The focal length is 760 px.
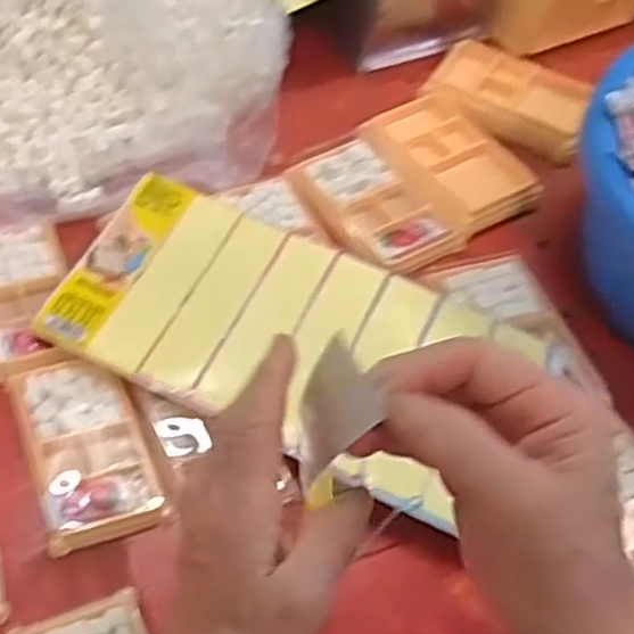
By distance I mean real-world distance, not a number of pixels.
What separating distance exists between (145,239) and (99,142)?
114 mm

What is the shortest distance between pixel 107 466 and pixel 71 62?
1.267ft

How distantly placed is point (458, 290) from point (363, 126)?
18.5cm

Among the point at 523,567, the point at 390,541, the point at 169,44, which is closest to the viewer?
the point at 523,567

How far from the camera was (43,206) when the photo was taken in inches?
23.93

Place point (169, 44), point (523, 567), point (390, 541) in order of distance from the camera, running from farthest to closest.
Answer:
point (169, 44), point (390, 541), point (523, 567)

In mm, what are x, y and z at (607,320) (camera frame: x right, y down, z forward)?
(202, 10, 634)

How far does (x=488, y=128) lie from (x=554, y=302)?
0.18 m

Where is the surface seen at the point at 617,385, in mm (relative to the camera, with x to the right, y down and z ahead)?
(198, 54, 592)

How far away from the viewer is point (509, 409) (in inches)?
11.45

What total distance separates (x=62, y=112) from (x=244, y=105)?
0.510 ft

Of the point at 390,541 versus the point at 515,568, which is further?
the point at 390,541

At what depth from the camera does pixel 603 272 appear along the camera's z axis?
62.2cm

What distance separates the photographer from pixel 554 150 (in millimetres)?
744

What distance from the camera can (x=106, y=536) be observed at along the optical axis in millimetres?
455

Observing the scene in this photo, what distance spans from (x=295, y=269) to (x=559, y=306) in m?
0.20

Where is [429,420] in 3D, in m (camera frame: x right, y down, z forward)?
(0.037, 0.039, 0.286)

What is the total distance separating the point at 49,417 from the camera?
487 millimetres

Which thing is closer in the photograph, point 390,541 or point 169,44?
point 390,541

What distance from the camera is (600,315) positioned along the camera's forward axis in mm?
636

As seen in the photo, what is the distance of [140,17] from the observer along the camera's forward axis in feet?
2.20

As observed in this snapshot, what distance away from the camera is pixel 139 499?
0.47m
